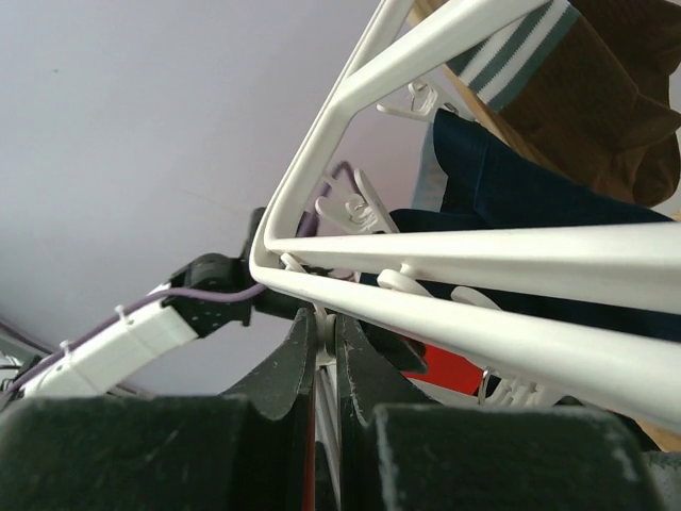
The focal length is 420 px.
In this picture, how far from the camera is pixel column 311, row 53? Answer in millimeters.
618 mm
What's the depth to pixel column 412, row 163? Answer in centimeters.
73.7 cm
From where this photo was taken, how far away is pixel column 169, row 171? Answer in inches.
26.0 in
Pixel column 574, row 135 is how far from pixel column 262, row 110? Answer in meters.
0.465 m
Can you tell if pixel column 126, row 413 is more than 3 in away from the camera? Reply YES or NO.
NO
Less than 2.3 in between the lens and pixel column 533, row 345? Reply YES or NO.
NO
